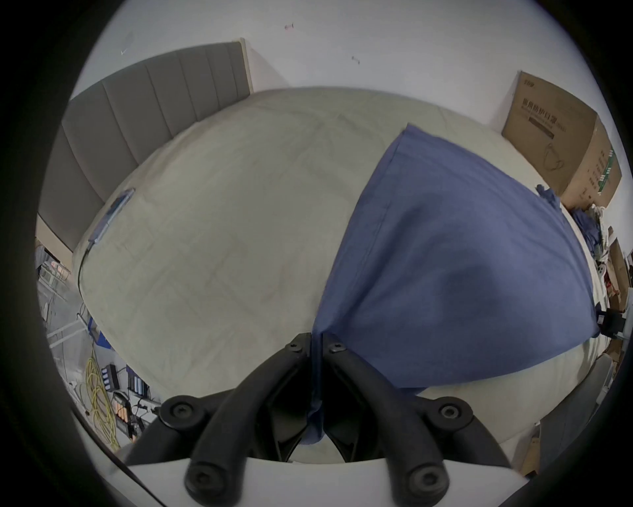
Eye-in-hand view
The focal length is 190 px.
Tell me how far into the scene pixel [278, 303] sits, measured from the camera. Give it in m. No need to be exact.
Roughly 0.13 metres.

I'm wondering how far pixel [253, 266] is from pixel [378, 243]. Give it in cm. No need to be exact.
~11 centimetres

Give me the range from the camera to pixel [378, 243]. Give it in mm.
It's roughly 157 millimetres from the lens.

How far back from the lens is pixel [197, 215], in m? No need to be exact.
The depth is 0.19 metres.

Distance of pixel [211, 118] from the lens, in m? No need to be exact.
The camera is 0.50 metres from pixel [211, 118].

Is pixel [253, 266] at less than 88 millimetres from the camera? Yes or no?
No

